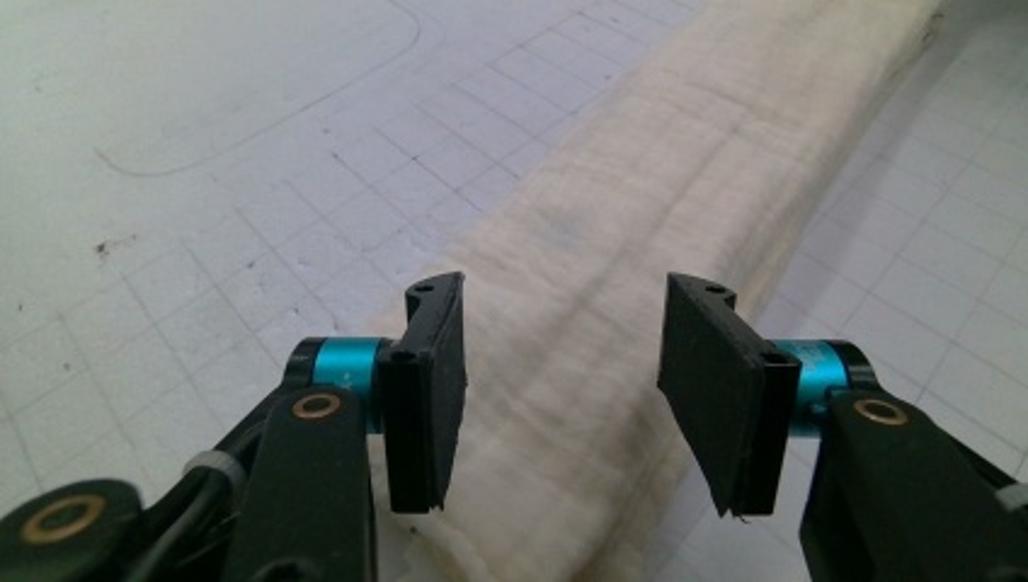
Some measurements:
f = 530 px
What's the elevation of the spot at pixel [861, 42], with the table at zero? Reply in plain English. Its height is 2.0cm.
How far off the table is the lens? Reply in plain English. It's 13.1cm up.
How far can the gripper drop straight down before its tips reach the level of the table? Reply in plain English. The tips are 3.3cm up.
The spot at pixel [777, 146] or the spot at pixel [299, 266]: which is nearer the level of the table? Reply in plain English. It's the spot at pixel [299, 266].
